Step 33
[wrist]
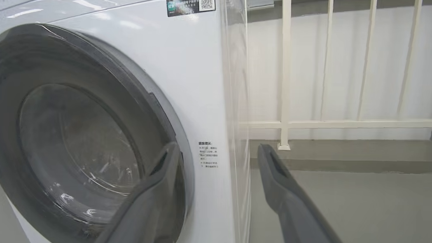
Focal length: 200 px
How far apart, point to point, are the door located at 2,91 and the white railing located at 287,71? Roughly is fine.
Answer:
About 1007 mm.
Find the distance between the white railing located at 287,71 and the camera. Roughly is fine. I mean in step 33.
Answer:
About 1000 mm.
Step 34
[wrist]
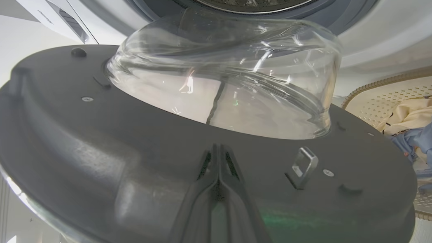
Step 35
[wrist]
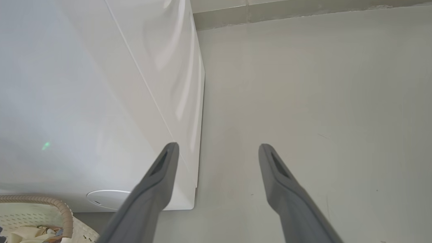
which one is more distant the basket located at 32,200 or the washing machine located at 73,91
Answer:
The basket.
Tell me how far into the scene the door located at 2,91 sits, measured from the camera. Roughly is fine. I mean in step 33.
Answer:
About 343 mm.
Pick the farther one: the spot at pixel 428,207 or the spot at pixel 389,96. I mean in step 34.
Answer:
The spot at pixel 389,96.
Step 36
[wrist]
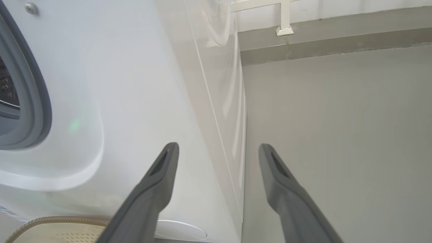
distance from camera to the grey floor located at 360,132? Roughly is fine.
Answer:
About 519 mm.
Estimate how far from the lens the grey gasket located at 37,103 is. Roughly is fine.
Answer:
About 195 mm.
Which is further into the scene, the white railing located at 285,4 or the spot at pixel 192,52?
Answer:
The white railing located at 285,4.
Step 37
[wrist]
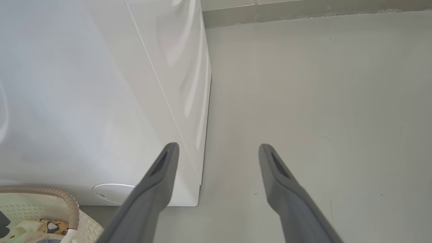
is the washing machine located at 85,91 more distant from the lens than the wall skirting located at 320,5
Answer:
No.
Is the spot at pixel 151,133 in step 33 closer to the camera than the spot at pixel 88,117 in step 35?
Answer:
No.
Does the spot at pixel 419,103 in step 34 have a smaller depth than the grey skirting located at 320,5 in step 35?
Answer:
Yes.
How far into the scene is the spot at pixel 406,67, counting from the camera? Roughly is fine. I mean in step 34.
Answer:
About 336 mm.
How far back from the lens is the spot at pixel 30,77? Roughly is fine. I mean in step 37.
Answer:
About 138 mm.
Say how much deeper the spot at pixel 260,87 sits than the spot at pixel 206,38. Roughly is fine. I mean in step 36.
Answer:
About 560 mm.
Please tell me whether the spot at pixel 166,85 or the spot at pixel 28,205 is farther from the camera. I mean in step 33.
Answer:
The spot at pixel 28,205.
